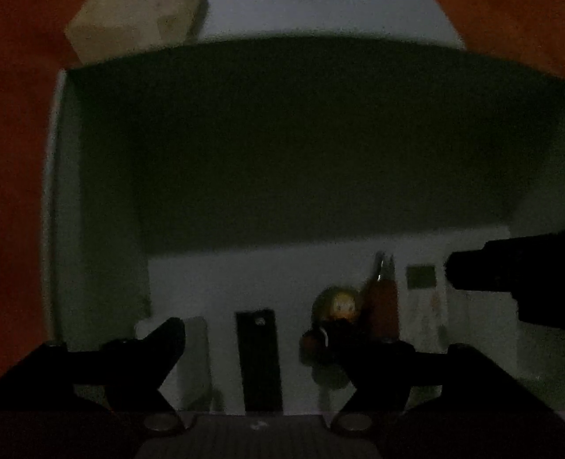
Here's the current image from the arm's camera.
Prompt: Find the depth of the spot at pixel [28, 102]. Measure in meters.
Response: 0.270 meters

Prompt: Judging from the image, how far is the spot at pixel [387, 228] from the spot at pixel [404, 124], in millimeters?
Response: 88 millimeters

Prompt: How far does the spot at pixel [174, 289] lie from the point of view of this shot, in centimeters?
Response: 22.7 centimeters

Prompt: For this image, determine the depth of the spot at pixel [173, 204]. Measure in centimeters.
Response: 23.9 centimeters

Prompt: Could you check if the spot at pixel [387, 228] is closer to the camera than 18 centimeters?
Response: no

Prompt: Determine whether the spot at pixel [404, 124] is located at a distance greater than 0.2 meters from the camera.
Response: yes

